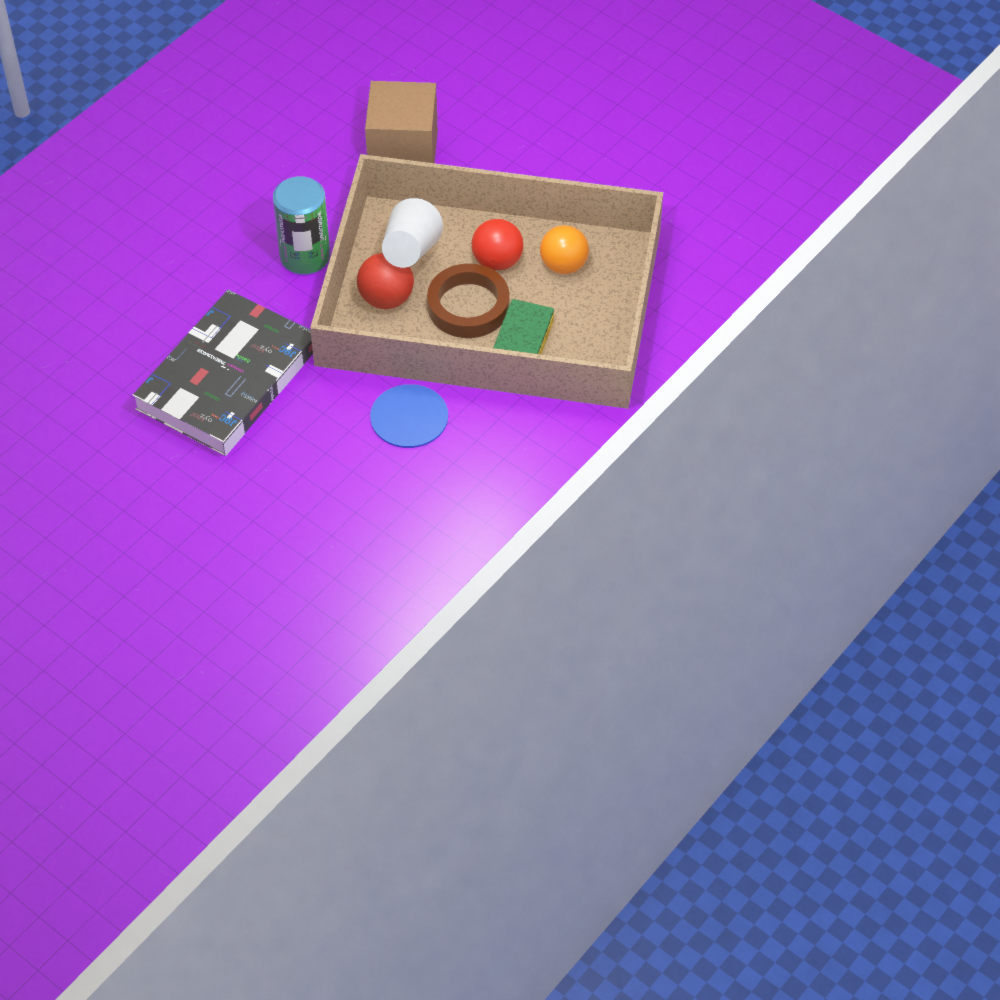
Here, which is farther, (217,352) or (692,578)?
(217,352)

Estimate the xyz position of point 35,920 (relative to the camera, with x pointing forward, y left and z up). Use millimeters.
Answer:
(2476, 498, -451)

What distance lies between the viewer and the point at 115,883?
8.205ft

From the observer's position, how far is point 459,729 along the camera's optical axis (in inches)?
92.00

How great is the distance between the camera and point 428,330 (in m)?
2.946

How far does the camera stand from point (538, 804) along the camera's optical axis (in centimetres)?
268.7

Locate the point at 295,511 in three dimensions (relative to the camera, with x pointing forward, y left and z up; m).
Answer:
(2.786, 0.247, -0.014)

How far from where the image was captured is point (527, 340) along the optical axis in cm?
290.3

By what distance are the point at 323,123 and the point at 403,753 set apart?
3.944 ft

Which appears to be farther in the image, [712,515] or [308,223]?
[308,223]

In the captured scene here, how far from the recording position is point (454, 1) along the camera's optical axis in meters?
3.304

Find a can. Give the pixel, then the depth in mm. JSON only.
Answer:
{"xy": [301, 225], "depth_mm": 2924}

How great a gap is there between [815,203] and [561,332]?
0.409 metres

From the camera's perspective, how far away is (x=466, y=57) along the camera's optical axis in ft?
10.622

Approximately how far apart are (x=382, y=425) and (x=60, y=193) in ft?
1.943

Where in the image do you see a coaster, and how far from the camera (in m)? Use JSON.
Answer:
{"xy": [409, 416], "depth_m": 2.865}

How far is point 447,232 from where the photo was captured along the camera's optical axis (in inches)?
119.81

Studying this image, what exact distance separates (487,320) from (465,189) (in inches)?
8.46
